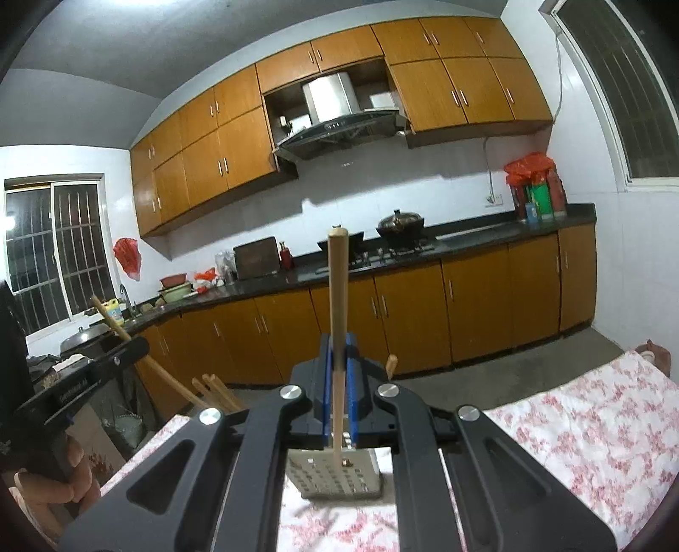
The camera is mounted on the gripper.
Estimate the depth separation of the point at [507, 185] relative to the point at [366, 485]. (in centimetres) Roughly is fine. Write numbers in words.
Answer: One hundred thirty-six centimetres.
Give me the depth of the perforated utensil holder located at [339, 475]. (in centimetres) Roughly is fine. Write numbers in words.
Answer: Twenty-eight centimetres.
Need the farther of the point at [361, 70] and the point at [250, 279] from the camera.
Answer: The point at [250, 279].
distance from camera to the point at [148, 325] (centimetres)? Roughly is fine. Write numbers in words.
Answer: One hundred fifty centimetres.
